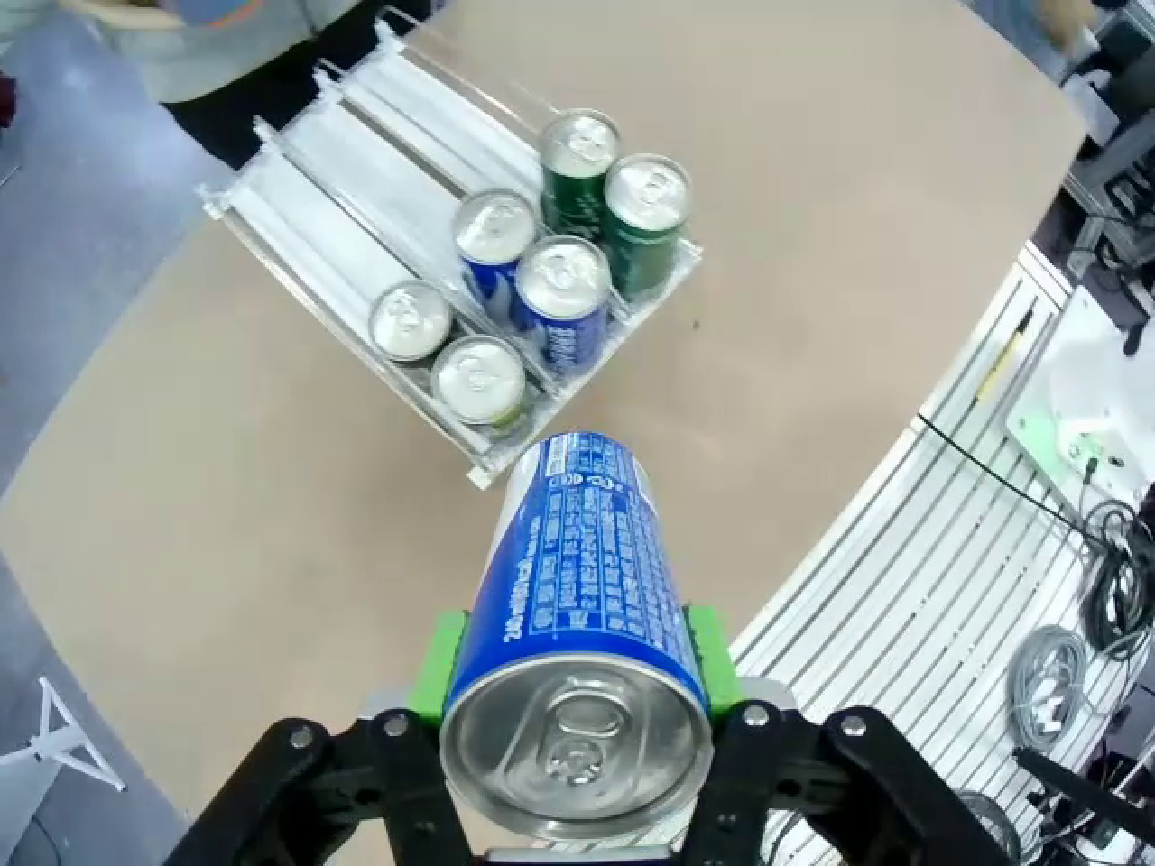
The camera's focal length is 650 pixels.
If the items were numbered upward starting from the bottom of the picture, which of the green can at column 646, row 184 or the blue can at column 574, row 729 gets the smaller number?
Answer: the blue can
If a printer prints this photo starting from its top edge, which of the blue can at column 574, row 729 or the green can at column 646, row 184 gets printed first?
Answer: the green can
